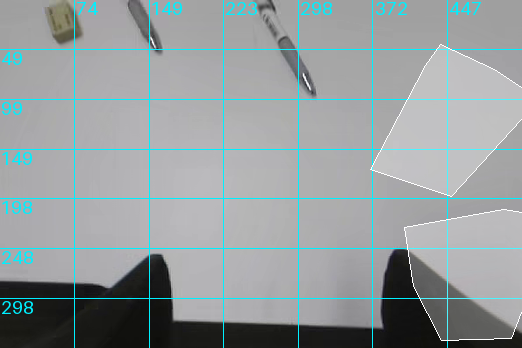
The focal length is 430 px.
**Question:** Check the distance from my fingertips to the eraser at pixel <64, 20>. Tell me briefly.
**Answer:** From the end effector fingertips to the eraser at pixel <64, 20> it is 367 millimeters.

